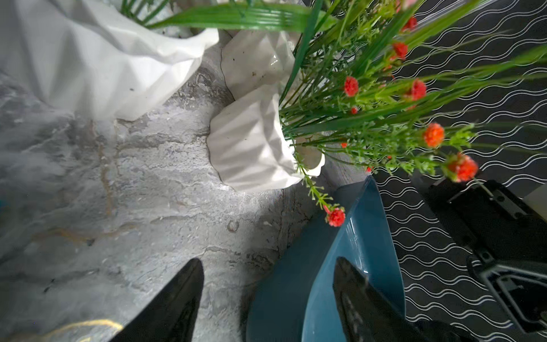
Which direction in the camera image, right or left, would you advise sending the gripper so it ends up nearer the potted gypsophila at (357, 114)?

right

If the robot shifts sideways to the camera's left, does it go toward or away from the potted gypsophila at (357, 114)?

away from

